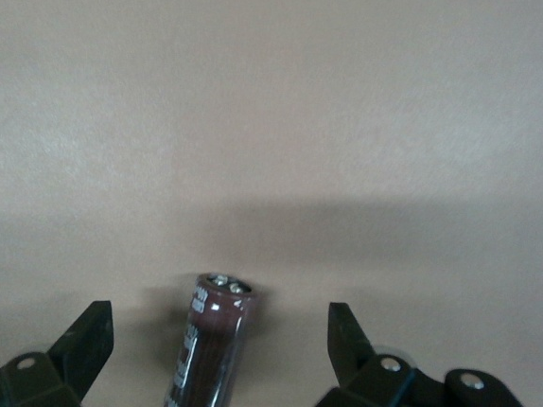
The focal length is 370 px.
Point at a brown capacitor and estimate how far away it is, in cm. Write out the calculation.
Pixel: (224, 302)
Edges: (184, 337), (241, 352)
Span in the image = sqrt((241 - 184)**2 + (352 - 337)**2) = 59 px
Actual span ~ 2.6 cm
Distance from the camera = focal length * actual span / span in the image = 370 * 2.6 / 59 = 16.3 cm
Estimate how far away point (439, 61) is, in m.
0.188
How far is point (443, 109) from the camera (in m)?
0.188
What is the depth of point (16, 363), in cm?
10.3
